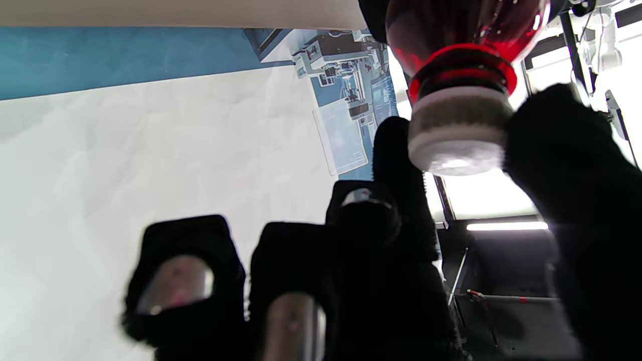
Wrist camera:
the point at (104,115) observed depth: 44.3 cm
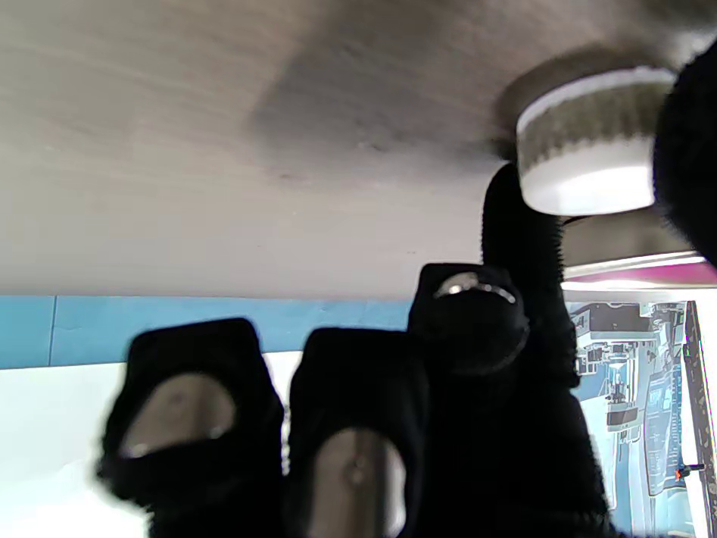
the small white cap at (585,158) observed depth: 6.3 cm
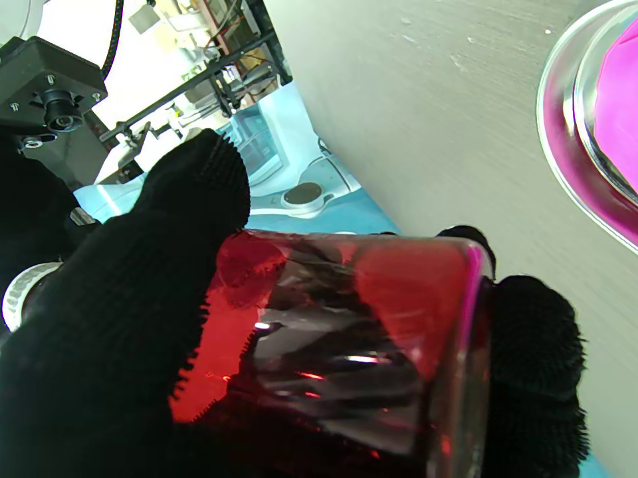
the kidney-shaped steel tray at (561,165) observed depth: 21.9 cm
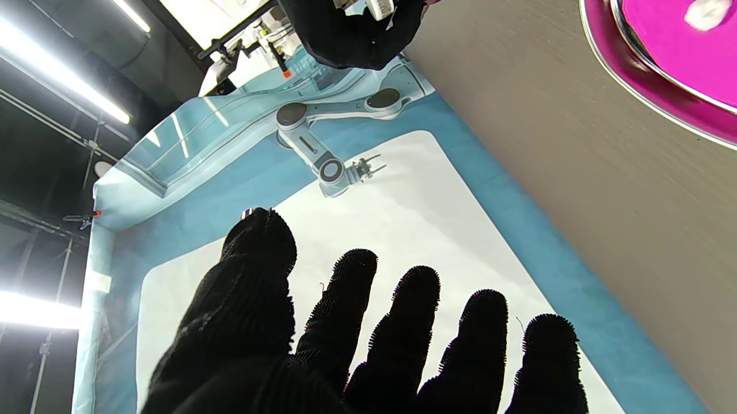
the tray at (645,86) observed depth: 20.9 cm
